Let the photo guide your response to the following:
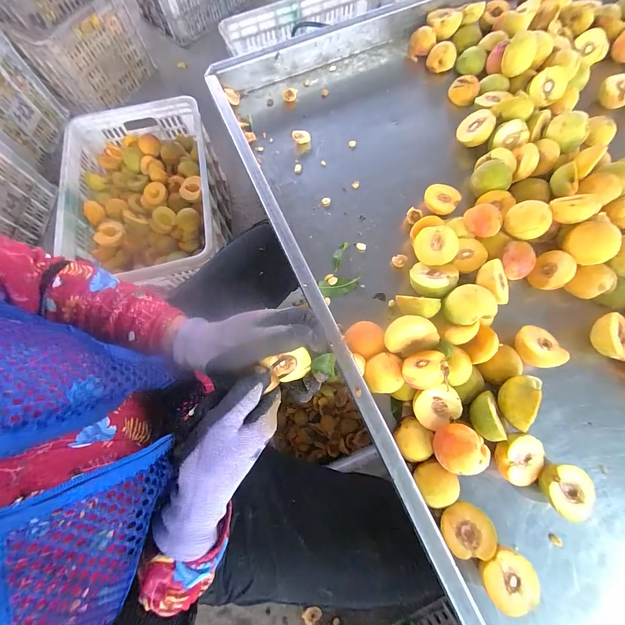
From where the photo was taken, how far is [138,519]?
0.630 ft

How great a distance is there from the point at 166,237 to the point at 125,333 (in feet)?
1.913

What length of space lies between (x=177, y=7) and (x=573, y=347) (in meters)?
1.715

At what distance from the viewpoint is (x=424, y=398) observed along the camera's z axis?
14.65 inches

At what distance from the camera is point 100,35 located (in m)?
0.991

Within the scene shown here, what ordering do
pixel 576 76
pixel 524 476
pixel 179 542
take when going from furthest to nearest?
pixel 576 76
pixel 524 476
pixel 179 542

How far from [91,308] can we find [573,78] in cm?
89.1

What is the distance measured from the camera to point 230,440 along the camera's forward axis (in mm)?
238

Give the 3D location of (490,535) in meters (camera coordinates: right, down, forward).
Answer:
(0.202, 0.253, 0.329)

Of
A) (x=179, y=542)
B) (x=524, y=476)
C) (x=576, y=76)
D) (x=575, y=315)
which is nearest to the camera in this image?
(x=179, y=542)

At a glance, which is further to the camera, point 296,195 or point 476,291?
point 296,195

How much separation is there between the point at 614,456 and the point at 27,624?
596 mm

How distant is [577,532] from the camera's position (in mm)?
359

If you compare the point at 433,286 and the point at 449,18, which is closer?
the point at 433,286

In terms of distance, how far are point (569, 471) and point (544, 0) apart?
884 mm

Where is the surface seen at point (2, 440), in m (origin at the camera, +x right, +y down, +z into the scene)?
(-0.169, 0.070, 0.158)

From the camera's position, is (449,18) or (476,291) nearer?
(476,291)

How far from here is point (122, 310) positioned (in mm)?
292

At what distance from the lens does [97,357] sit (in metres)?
0.244

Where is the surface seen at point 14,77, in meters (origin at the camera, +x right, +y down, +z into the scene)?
(-0.981, -0.774, 0.955)

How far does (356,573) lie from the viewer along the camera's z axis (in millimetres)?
383

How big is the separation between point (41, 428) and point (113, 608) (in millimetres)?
135

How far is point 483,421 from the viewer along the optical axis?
0.357m
